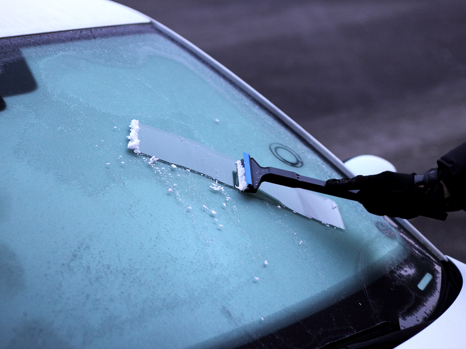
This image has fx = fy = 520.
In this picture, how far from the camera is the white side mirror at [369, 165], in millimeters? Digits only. 1319
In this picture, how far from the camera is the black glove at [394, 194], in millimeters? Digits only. 1034
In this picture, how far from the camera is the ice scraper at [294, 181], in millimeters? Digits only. 1009
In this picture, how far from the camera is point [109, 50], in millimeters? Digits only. 1143
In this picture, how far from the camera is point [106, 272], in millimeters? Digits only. 763
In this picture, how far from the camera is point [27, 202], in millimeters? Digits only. 795
